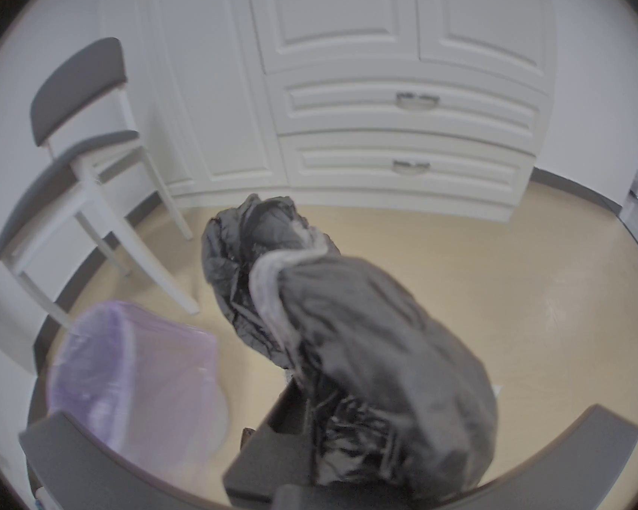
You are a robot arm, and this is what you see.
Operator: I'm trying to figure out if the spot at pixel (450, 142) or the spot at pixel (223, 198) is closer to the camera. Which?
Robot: The spot at pixel (450, 142)
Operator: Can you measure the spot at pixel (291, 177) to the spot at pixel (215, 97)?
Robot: 37.6 centimetres
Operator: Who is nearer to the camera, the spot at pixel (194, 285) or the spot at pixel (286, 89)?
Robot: The spot at pixel (286, 89)
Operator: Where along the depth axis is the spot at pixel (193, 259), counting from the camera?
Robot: 59.6 centimetres
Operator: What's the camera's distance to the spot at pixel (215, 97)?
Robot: 47.0 centimetres
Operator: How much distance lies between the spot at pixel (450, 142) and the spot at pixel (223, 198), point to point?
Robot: 86.5 centimetres
